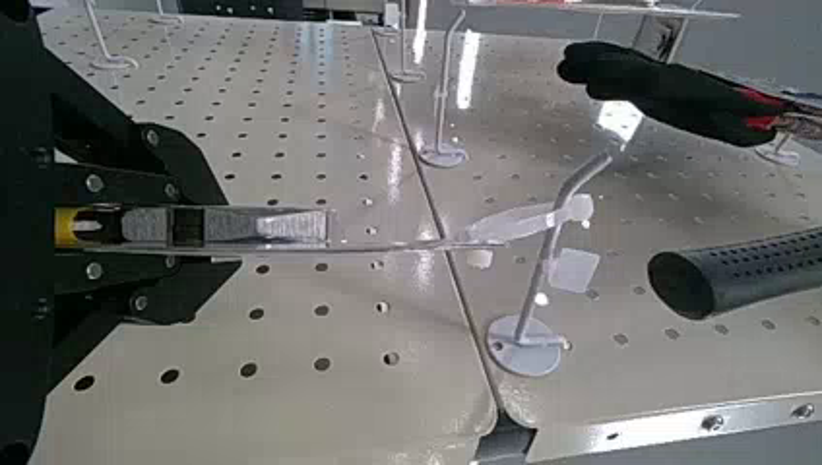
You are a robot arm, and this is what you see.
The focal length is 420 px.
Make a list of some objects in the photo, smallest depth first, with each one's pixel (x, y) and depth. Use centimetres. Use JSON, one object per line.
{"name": "black perforated tube", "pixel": [700, 283], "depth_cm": 12.4}
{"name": "white plastic piece", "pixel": [572, 270], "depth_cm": 14.7}
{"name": "white metal stand", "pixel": [522, 343], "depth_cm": 18.7}
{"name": "white plastic piece", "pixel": [541, 349], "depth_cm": 18.8}
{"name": "black glove", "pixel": [700, 103], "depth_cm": 27.3}
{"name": "white metal stand", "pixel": [442, 155], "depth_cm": 31.9}
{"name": "white metal stand", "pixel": [774, 152], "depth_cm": 38.6}
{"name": "white metal stand", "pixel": [107, 61], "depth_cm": 39.8}
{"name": "white metal stand", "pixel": [404, 76], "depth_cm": 44.7}

